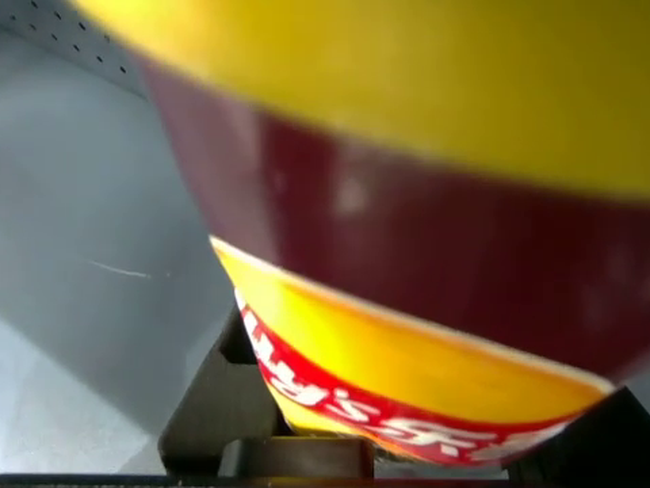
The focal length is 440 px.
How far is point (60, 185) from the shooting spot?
29.0 centimetres

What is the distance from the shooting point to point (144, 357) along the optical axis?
22.3cm

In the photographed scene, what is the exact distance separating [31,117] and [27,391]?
0.690 feet

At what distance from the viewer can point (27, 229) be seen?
0.27 m

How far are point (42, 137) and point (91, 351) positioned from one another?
6.94 inches

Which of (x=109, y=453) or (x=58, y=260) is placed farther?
(x=58, y=260)

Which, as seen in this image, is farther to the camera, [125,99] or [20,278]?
[125,99]

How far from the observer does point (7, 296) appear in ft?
0.80

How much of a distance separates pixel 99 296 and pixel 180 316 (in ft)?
0.15

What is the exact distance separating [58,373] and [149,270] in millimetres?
65

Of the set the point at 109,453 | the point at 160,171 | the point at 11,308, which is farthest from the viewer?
the point at 160,171

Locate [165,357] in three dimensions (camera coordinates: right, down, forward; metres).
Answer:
(-0.079, 0.056, 0.223)

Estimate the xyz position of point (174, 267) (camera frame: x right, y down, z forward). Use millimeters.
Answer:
(-86, 14, 256)

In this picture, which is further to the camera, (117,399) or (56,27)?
(56,27)

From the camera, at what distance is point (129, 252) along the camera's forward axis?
0.26 m

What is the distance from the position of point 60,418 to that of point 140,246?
9.6cm

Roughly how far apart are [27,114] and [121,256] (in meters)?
0.16

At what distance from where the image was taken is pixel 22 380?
219 millimetres

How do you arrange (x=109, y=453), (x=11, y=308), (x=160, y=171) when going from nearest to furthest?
(x=109, y=453), (x=11, y=308), (x=160, y=171)

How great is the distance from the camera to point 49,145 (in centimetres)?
31.3

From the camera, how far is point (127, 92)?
0.35m

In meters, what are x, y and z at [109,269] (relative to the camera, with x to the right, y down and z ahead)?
(-0.120, 0.014, 0.253)

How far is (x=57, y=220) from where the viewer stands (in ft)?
0.90
